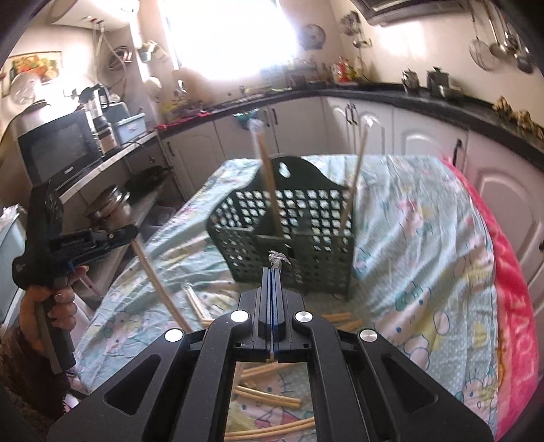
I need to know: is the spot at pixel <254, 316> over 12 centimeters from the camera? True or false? false
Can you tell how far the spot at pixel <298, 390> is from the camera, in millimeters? about 166 millimeters
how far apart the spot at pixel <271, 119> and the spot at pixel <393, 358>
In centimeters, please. about 155.7 centimeters
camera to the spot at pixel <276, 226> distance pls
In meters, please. about 0.275 meters
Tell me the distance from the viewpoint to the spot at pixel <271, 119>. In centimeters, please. about 138.8 centimeters
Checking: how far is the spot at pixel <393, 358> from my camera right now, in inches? about 2.0 inches
